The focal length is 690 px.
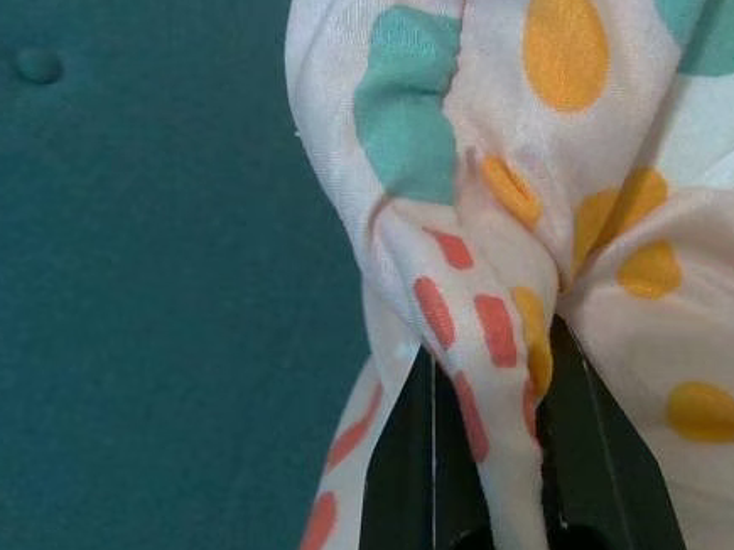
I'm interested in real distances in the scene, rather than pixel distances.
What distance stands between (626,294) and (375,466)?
51 millimetres

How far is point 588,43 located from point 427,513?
0.216 feet

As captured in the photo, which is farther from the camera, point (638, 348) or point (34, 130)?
point (34, 130)

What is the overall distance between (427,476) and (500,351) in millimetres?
15

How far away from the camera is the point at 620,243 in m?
0.101

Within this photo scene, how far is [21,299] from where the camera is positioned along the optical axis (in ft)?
1.231

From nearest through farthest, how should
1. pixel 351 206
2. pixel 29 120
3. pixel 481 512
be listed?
pixel 481 512 → pixel 351 206 → pixel 29 120

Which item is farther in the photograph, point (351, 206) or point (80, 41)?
point (80, 41)

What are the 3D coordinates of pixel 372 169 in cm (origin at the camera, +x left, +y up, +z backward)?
(-0.1, 1.4, -8.9)

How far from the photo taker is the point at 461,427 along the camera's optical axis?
0.238 ft

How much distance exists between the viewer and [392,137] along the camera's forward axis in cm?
9.1

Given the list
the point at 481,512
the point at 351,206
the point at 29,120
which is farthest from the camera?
the point at 29,120

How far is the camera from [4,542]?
359 millimetres

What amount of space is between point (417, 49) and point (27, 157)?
0.347 metres

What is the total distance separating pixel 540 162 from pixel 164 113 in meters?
0.390

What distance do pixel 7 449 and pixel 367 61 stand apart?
33.9 centimetres

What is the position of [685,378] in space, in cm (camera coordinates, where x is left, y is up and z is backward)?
(-4.7, -1.6, -9.8)

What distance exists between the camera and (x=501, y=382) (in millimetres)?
70

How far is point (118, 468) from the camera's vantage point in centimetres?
39.6

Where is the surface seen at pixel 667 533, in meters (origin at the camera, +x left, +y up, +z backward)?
(-0.029, -0.025, -0.065)

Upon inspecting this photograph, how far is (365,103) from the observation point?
97 millimetres

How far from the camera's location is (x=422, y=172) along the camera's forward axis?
0.286 ft

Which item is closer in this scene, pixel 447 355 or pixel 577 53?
pixel 447 355
